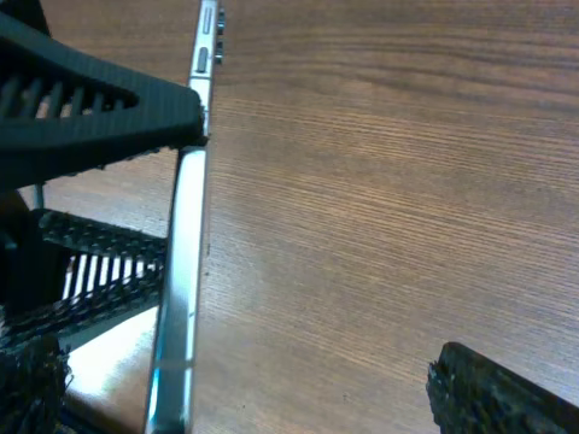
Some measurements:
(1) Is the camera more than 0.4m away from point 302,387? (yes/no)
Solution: No.
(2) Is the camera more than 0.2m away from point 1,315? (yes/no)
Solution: No.
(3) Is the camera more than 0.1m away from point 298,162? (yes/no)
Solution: Yes.
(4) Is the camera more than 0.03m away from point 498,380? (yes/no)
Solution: Yes.
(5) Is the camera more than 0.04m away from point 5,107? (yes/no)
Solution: Yes.
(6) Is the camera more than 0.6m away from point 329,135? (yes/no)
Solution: No.
